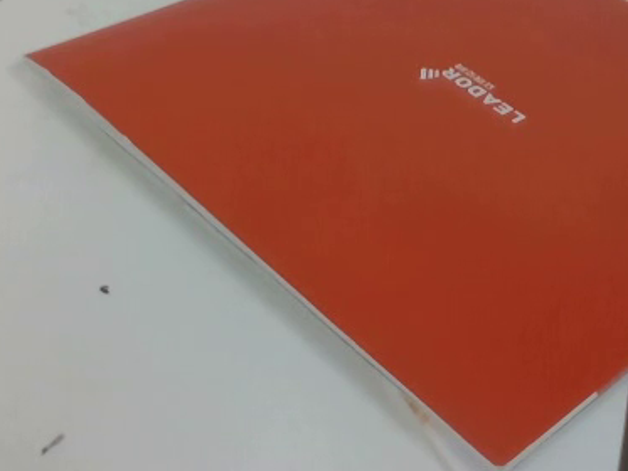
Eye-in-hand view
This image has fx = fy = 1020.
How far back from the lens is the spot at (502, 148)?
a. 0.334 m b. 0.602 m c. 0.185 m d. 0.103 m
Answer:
a
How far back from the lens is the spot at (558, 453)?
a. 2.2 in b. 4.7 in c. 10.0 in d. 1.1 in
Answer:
c
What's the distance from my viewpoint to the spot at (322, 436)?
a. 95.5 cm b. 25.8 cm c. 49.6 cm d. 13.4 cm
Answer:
b
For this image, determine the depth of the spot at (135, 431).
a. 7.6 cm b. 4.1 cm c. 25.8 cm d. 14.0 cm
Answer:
c
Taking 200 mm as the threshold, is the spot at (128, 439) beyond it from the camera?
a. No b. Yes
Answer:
b
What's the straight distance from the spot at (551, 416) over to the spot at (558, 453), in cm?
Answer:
0.9 cm
